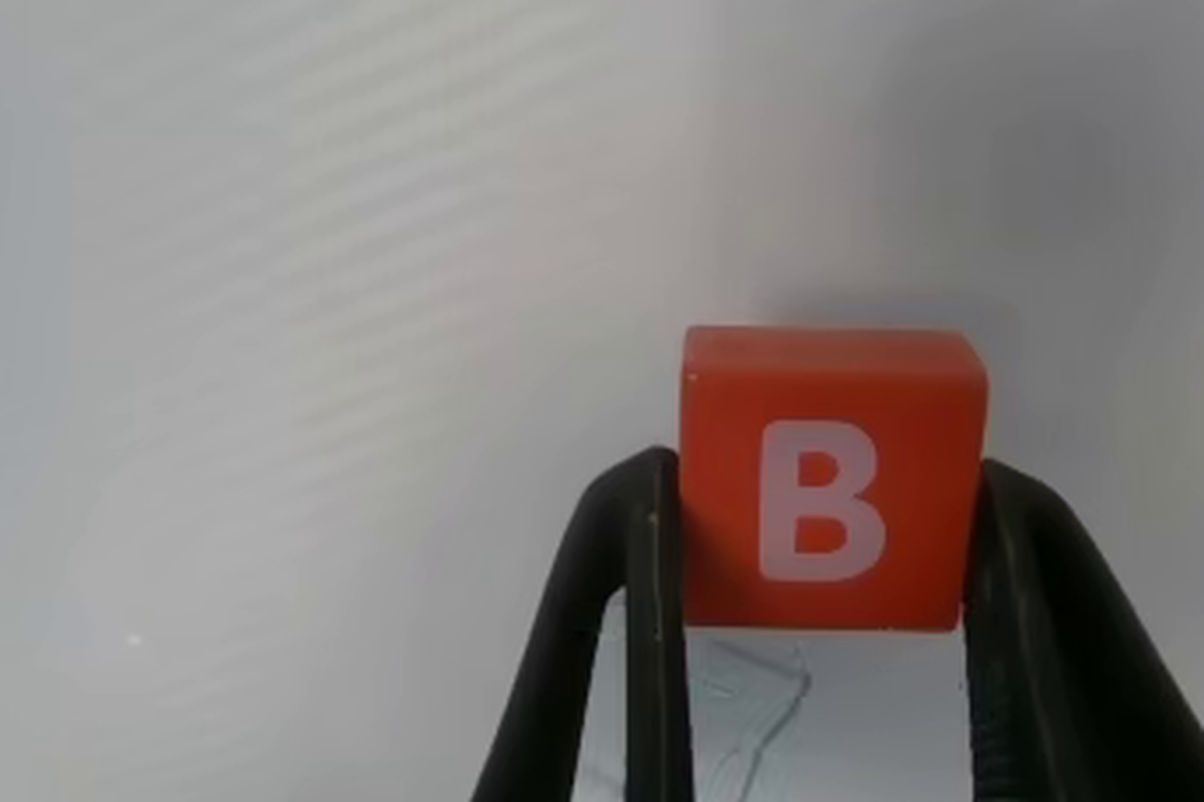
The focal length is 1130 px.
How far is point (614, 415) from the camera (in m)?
0.169
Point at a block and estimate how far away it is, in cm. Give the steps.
Pixel: (834, 415)
Edge pixels: (679, 475), (976, 481)
Apparent span = √((976 − 679)² + (481 − 475)²) = 297 px
Actual span ≈ 3.0 cm
Depth = focal length × actual span / apparent span = 1130 × 3.0 / 297 = 11.4 cm
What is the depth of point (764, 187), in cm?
15.3
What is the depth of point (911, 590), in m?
0.120
